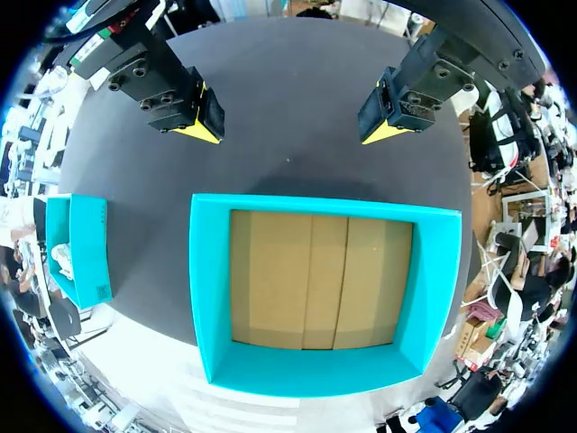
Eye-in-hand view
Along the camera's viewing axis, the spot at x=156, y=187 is 353 millimetres out.
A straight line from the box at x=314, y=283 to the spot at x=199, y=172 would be 311 millimetres long.
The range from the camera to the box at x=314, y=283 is 330 millimetres.
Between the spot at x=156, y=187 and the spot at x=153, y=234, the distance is 108 millimetres.
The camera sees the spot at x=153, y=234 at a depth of 346 millimetres.
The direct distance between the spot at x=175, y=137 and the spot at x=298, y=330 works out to 494 millimetres.
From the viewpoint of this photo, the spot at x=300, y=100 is 357 millimetres away.
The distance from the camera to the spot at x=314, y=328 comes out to 324 millimetres.
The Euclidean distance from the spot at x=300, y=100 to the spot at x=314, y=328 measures 469 millimetres.
